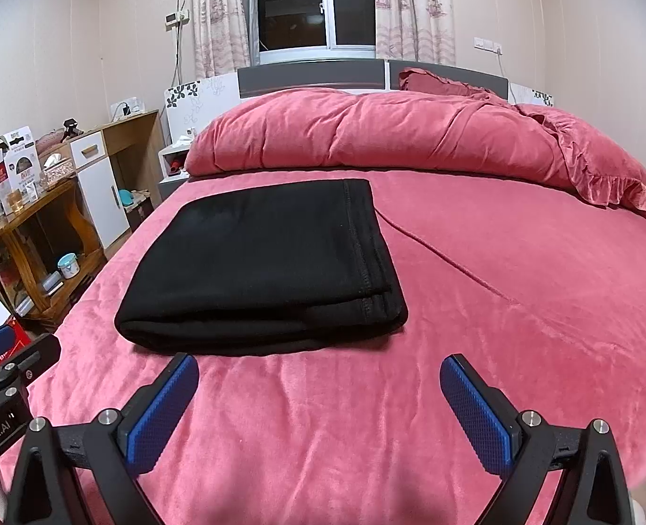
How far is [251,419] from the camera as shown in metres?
0.21

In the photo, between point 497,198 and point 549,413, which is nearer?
point 549,413

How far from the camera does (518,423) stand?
2.36 inches

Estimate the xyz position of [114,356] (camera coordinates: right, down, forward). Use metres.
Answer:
(-0.243, 0.108, 0.261)

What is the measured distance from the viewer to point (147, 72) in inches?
59.72

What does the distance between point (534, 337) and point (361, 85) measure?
1793 mm

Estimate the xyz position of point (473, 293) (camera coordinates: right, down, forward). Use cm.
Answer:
(18.0, 3.7, 31.1)

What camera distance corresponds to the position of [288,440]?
19.8 cm

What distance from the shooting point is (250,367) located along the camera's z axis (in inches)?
10.26

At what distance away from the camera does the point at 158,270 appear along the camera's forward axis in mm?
277

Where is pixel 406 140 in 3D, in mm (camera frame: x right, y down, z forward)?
(202, -296, 639)

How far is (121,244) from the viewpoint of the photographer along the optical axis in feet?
4.63

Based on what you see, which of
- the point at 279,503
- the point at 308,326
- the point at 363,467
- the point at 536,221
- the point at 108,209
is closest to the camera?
the point at 279,503

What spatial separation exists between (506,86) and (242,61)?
183.9 centimetres

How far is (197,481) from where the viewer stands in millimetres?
161

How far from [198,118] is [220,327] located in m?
1.88

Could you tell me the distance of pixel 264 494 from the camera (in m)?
0.16

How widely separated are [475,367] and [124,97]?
2.56 m

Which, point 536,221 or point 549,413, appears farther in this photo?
point 536,221

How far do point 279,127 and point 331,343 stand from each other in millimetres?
579

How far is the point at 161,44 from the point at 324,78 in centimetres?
126.9

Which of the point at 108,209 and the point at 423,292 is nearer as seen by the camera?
the point at 423,292

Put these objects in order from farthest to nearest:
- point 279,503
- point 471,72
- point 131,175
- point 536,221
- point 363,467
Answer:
point 131,175 > point 471,72 > point 536,221 > point 363,467 > point 279,503
